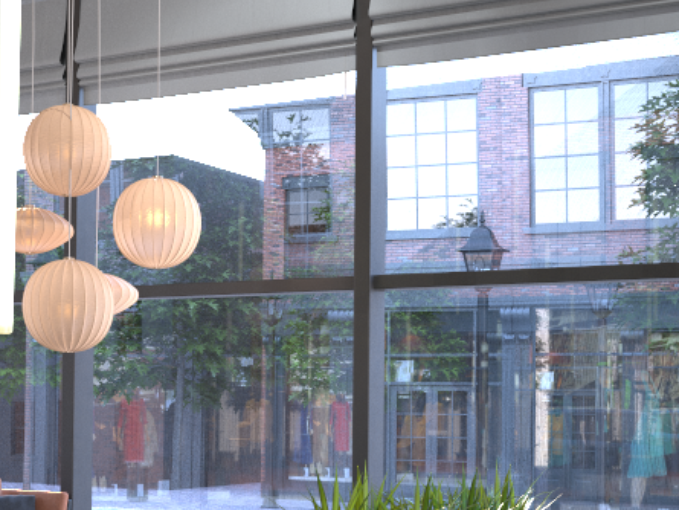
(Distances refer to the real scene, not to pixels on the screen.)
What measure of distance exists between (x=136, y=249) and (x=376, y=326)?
4.83 feet

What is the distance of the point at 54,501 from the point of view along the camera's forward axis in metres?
8.29

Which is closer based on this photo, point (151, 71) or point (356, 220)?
point (356, 220)

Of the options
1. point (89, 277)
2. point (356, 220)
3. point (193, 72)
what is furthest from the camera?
point (193, 72)

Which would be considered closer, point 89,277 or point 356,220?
point 89,277

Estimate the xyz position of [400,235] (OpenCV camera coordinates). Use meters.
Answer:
(0.34, -0.10, 7.74)

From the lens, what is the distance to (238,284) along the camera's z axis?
802 centimetres

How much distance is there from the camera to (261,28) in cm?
800

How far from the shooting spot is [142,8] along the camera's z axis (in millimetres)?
8482

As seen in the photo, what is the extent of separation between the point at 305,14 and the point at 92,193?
1894 millimetres

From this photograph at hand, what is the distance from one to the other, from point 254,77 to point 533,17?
1.72m

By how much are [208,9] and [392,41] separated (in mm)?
1260

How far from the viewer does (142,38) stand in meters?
8.40

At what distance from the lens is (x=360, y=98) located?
25.3 feet

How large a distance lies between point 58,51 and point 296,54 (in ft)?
5.69

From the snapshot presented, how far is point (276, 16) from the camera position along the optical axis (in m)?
7.98

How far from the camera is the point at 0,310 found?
325cm

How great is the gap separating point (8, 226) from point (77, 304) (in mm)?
3450

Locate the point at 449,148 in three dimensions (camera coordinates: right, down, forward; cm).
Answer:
(61, -58, 766)

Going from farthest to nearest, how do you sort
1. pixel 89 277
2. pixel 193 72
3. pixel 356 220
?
pixel 193 72 → pixel 356 220 → pixel 89 277

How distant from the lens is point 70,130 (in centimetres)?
696

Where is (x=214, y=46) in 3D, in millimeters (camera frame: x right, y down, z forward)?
(-753, -1240, 8209)
